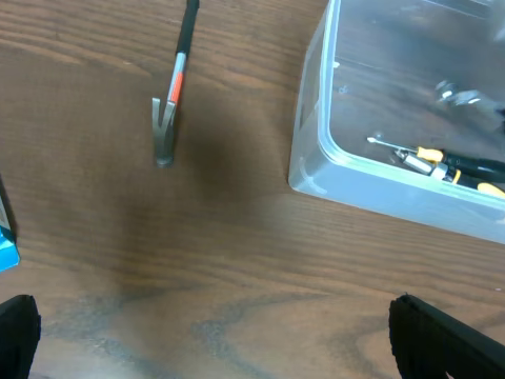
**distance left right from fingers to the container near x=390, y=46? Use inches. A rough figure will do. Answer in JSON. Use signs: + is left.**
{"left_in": -7}

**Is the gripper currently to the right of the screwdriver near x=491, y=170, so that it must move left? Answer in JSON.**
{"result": false}

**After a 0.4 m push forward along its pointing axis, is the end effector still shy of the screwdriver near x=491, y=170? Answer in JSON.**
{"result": false}

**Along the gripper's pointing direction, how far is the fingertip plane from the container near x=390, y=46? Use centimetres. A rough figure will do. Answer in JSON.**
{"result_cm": 34}

